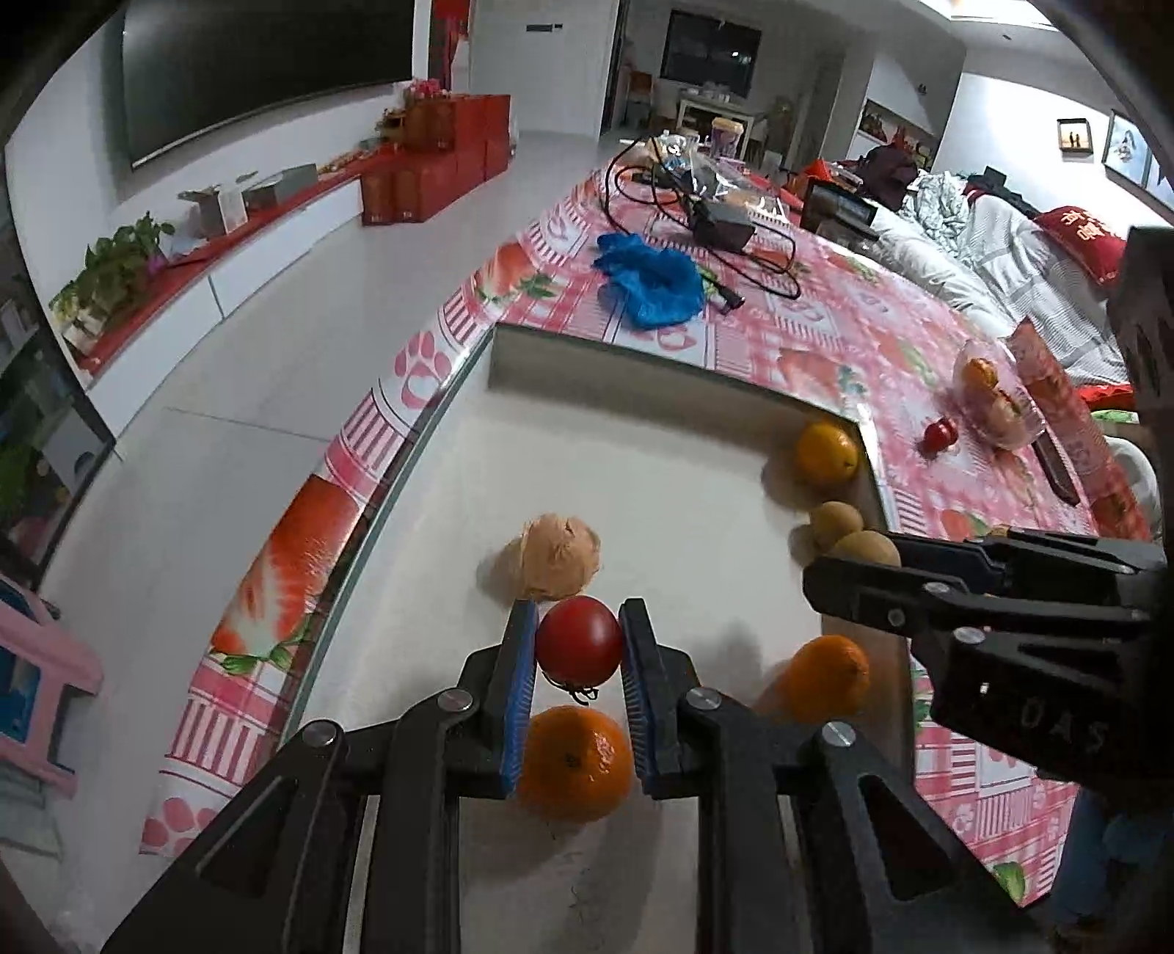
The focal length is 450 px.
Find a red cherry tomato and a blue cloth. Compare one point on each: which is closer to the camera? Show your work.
Red cherry tomato: at (580, 637), depth: about 10.3 cm
Blue cloth: at (662, 286), depth: about 31.7 cm
Comparison: 10.3 < 31.7
Closer: red cherry tomato
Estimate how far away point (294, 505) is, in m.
0.14
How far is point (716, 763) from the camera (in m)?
0.06
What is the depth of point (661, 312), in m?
0.30
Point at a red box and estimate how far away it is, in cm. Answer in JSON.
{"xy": [495, 147], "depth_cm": 203.7}
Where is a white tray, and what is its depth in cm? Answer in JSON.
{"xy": [650, 448], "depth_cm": 22.2}
